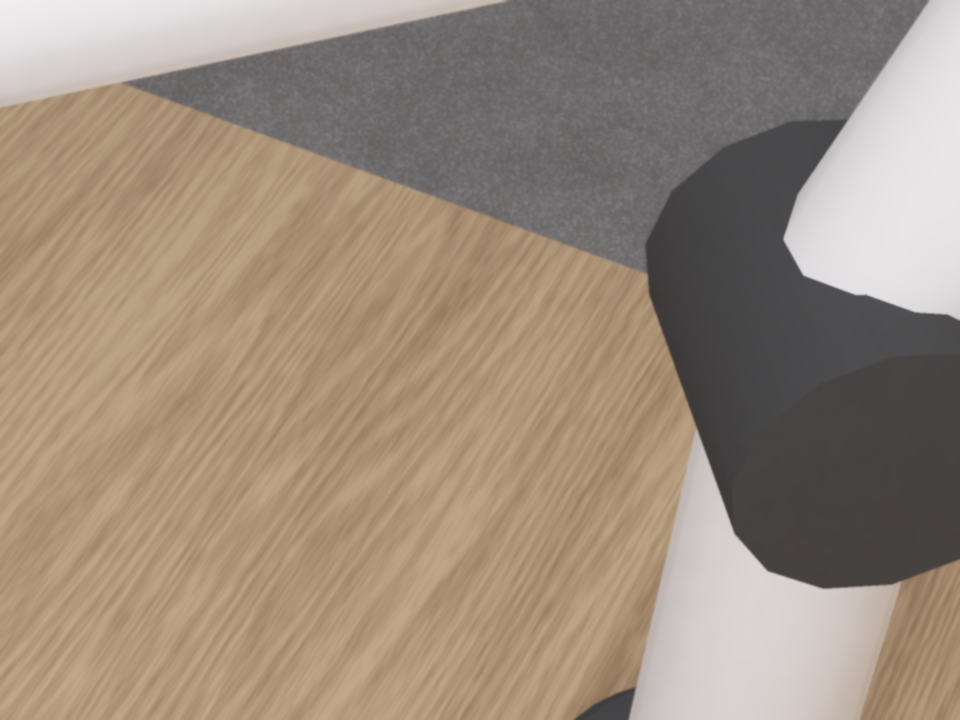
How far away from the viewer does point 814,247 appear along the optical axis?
2.093ft

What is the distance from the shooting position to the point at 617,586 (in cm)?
87.7

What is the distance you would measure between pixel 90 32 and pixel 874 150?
0.178m

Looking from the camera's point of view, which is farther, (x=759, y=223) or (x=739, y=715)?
(x=739, y=715)

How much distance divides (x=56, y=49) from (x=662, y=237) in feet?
0.624

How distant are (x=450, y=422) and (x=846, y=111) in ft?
4.112

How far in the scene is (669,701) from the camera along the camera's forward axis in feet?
2.380

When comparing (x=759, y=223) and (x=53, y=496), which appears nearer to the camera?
(x=759, y=223)

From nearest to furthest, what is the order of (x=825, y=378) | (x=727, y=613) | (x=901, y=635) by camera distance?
1. (x=825, y=378)
2. (x=727, y=613)
3. (x=901, y=635)

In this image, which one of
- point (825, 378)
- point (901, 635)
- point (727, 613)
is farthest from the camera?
point (901, 635)

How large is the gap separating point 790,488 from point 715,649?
77 millimetres

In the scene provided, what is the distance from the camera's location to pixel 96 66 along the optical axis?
53.8cm

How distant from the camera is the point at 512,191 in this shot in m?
2.020

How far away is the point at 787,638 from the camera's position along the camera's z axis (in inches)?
27.27

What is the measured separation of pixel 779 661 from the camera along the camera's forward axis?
0.698 meters

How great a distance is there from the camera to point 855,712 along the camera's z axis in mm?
729

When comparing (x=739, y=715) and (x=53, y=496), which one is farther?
(x=53, y=496)

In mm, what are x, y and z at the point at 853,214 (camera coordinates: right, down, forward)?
(77, -30, 629)

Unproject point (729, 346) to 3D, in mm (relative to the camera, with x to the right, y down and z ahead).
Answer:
(53, -3, 643)

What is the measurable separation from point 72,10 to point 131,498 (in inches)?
14.54

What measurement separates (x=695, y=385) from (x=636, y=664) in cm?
21.5

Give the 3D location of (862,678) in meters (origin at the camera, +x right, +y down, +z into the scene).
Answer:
(0.090, 0.075, 0.716)

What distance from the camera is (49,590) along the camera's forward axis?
85.0 centimetres
